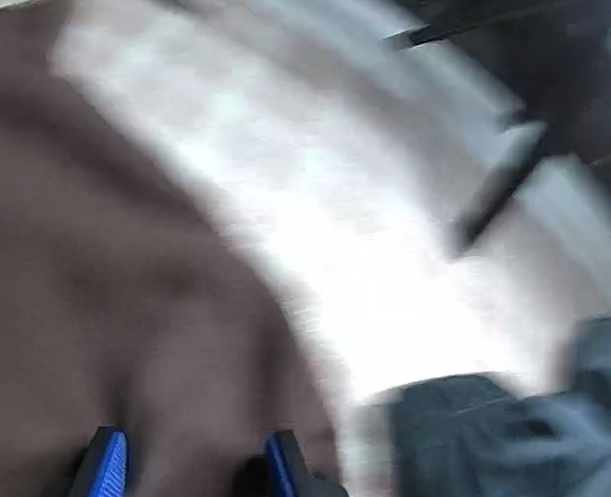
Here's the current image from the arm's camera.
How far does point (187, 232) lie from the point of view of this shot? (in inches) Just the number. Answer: 6
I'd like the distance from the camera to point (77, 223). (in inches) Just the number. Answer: 6
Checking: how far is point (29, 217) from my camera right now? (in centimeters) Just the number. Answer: 13
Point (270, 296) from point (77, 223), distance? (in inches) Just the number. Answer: 3
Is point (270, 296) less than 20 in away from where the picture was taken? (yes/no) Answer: Yes.
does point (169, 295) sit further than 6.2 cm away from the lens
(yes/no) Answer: Yes.
